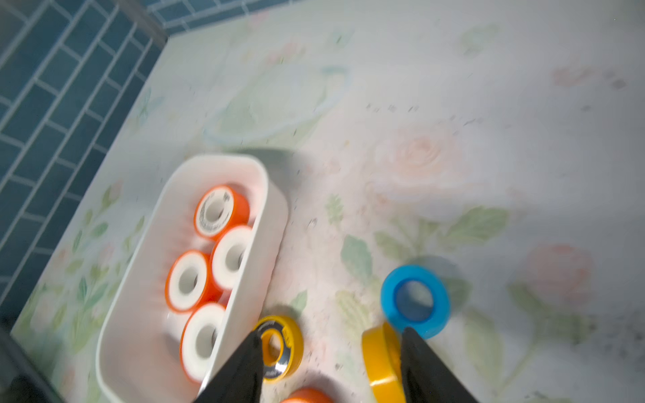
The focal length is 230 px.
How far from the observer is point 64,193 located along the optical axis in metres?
0.547

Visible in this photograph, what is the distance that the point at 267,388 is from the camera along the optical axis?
0.761 feet

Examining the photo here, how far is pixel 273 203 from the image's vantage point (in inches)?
9.69

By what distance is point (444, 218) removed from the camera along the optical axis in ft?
0.741

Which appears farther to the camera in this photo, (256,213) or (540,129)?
(256,213)

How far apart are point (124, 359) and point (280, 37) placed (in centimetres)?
52.7

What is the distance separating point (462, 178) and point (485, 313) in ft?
0.391

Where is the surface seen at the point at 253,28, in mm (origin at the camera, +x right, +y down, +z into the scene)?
(-158, -368, 494)

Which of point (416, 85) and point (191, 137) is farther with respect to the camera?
point (191, 137)

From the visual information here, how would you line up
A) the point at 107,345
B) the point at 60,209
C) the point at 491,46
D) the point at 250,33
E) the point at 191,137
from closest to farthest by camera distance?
the point at 107,345, the point at 491,46, the point at 191,137, the point at 250,33, the point at 60,209

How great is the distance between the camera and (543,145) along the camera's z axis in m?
0.217

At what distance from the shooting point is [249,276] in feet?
0.720

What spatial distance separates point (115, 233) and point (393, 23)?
1.941 feet

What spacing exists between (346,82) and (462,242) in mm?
258

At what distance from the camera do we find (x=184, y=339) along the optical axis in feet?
0.822

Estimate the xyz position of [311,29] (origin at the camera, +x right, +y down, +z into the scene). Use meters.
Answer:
(-0.024, -0.305, 0.413)

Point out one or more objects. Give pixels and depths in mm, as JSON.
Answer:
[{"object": "blue roll", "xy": [415, 301], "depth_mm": 210}]

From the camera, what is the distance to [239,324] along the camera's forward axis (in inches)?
8.53
